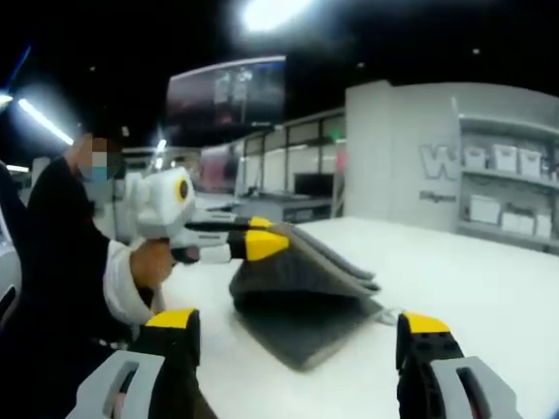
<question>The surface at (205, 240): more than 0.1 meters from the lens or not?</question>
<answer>Yes.</answer>
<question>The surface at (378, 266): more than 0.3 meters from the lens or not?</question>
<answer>Yes.</answer>
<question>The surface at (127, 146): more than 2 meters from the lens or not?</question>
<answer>Yes.</answer>
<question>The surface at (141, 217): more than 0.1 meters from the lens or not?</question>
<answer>Yes.</answer>
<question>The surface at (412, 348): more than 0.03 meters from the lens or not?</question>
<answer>Yes.</answer>
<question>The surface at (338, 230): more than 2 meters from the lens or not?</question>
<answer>No.</answer>
